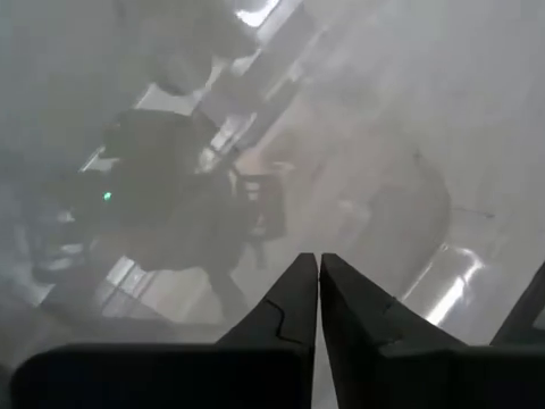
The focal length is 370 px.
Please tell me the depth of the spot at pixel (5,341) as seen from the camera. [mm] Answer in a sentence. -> From the viewpoint of this photo, the spot at pixel (5,341) is 134 mm away.
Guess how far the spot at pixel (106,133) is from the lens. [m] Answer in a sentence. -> The spot at pixel (106,133) lies at roughly 0.133 m from the camera.
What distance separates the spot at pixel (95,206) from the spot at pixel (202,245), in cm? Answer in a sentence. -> The distance separating the spot at pixel (95,206) and the spot at pixel (202,245) is roughly 4.2 cm.
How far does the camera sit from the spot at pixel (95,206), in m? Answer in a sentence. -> The spot at pixel (95,206) appears at a camera distance of 0.136 m.
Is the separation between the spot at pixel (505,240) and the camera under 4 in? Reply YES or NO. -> NO.
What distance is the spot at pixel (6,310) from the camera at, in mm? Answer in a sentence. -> The spot at pixel (6,310) has a depth from the camera of 133 mm.
